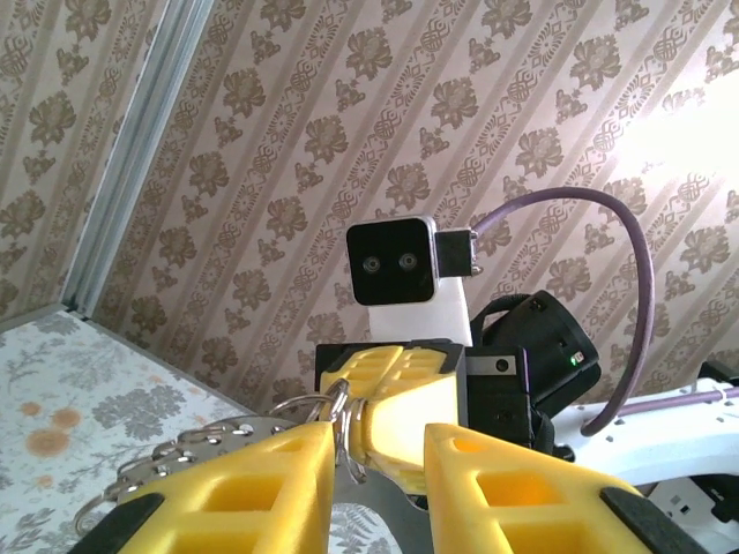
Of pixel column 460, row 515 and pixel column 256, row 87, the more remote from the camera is pixel column 256, row 87.
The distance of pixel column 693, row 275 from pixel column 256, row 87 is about 704 mm.
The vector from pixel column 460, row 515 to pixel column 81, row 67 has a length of 673 mm.
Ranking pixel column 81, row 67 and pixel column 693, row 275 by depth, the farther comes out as pixel column 693, row 275.
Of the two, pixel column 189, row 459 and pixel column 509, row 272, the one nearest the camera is pixel column 189, row 459.
